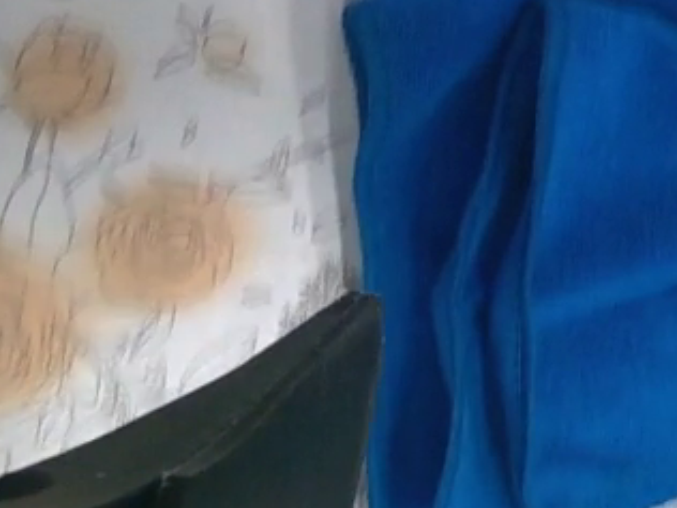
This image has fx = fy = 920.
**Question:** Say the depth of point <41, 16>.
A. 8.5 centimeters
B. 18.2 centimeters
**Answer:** B. 18.2 centimeters

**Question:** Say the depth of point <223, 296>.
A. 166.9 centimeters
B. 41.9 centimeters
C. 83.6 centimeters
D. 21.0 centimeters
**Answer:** D. 21.0 centimeters

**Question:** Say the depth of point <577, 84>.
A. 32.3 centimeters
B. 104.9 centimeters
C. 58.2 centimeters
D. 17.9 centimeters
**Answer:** D. 17.9 centimeters

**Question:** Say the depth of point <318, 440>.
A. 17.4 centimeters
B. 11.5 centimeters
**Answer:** B. 11.5 centimeters

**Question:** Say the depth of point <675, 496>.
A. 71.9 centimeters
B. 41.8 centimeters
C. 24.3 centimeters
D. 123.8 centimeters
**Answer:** C. 24.3 centimeters

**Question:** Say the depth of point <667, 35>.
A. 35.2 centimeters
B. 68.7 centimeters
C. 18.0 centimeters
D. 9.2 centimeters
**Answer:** C. 18.0 centimeters

